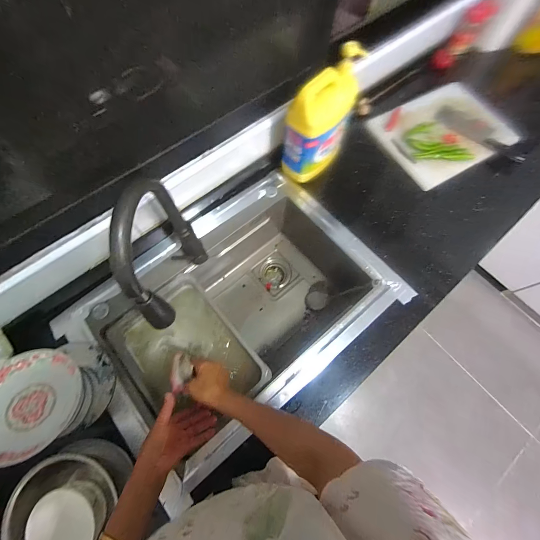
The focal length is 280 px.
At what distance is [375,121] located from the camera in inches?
34.94

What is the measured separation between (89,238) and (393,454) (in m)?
1.569

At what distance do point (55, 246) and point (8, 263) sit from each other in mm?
78

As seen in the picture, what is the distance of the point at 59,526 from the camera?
0.497 m

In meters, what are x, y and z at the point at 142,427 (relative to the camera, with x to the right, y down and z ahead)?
(-0.274, 0.338, 0.596)

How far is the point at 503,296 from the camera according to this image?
5.219ft

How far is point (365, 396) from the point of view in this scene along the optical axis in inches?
56.64

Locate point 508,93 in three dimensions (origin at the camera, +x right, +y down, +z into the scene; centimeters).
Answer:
(95.4, -70.7, 111.0)

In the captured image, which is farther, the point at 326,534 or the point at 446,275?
the point at 446,275

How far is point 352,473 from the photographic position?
0.270 meters

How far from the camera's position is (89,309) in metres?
0.685

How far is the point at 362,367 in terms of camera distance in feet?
2.115

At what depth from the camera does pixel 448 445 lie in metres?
1.371

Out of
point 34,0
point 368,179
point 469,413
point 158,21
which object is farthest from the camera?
point 469,413

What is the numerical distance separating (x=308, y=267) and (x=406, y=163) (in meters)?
0.441

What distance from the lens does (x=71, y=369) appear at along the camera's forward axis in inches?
20.13

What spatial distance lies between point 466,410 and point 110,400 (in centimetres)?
161.2

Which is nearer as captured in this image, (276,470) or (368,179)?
(276,470)

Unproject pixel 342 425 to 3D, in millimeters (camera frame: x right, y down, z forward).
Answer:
(339, 731, 1305)

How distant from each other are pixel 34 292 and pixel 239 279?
20.59 inches

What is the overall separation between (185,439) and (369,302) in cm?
50.6

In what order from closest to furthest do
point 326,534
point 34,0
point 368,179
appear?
1. point 326,534
2. point 34,0
3. point 368,179

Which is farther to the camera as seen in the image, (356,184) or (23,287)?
(356,184)
